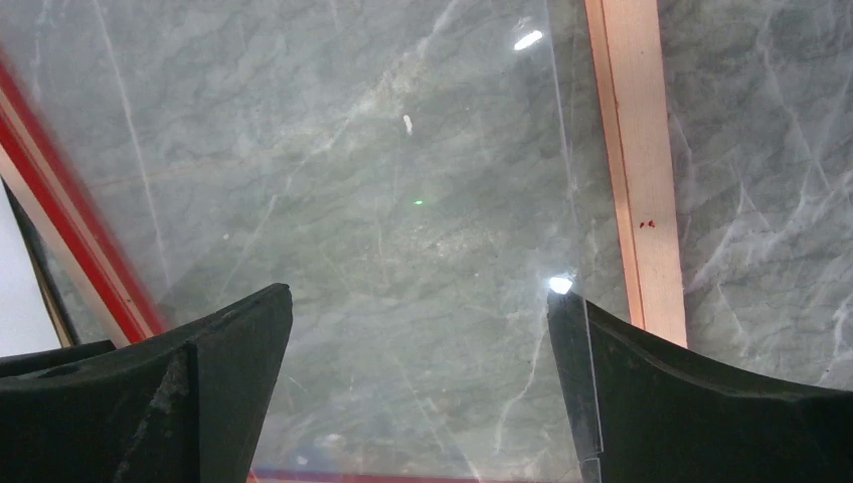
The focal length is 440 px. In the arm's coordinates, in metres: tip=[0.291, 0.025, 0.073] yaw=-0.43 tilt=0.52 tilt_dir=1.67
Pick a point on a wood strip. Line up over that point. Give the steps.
Wood strip: at (650, 185)
Spot straight below the gripper: (461, 223)
Gap right in the picture ≈ 0.077 m
Gap up in the picture ≈ 0.027 m
Picture right, in the arm's axes = (cos(yaw), sin(yaw)) = (cos(-0.43), sin(-0.43)) = (0.909, -0.417)
Picture up, in the arm's axes = (-sin(yaw), cos(yaw)) = (0.417, 0.909)
Move = gap right × picture right + gap up × picture up = 0.077 × (0.909, -0.417) + 0.027 × (0.417, 0.909) = (0.081, -0.008) m
Target = tip + move = (0.291, 0.025) + (0.081, -0.008) = (0.372, 0.017) m
Length of the move = √(0.081² + (-0.008)²) = 0.081 m
Already lined up (within 0.02 m)? 0.081 ≥ 0.02, so no
